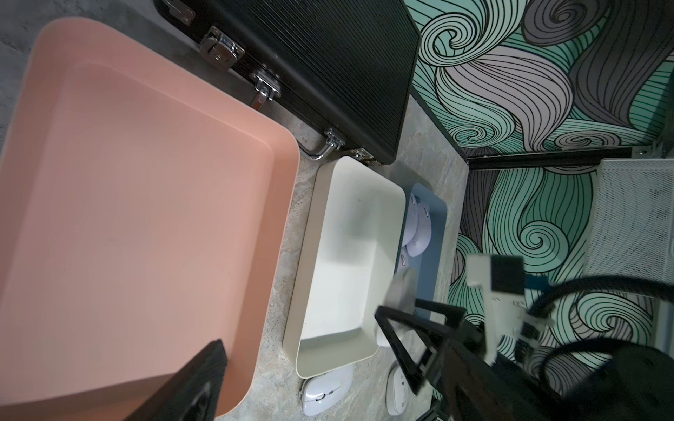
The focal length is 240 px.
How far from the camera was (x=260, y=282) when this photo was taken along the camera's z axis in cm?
25.7

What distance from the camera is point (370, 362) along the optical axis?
0.460 metres

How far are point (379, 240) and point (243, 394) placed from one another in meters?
0.288

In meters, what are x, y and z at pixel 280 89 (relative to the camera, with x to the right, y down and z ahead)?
(-0.053, -0.120, 0.241)

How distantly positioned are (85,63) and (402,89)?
1.110 ft

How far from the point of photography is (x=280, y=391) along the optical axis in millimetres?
319

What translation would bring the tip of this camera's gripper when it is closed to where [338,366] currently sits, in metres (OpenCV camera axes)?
(0.008, 0.156, 0.248)

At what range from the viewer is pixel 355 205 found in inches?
15.06

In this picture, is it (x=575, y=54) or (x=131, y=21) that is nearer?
(x=131, y=21)

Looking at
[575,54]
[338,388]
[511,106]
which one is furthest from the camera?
[511,106]

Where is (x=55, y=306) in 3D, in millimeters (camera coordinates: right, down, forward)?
(-203, 63, 172)

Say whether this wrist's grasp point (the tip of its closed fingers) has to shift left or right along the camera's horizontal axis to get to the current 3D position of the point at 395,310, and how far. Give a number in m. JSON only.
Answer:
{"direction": "right", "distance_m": 0.070}

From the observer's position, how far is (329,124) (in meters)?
0.284

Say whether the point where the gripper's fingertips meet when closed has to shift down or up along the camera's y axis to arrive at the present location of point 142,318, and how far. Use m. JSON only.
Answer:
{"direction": "down", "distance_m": 0.035}

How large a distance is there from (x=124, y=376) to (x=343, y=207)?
0.957 ft

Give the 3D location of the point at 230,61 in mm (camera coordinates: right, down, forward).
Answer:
(-90, -127, 208)

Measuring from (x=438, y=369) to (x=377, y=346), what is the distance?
0.205m

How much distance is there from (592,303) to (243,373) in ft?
2.590

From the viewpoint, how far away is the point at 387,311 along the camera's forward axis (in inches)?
10.53

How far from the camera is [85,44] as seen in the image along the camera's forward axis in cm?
16.1

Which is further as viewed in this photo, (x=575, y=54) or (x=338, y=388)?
(x=575, y=54)

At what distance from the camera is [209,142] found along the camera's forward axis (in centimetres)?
23.2

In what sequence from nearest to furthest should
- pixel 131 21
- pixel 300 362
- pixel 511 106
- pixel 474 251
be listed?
pixel 131 21 < pixel 300 362 < pixel 511 106 < pixel 474 251

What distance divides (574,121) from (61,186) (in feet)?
2.747

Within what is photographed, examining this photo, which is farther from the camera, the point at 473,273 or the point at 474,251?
the point at 474,251

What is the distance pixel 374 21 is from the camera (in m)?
0.290

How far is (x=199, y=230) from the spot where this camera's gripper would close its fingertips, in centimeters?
19.4
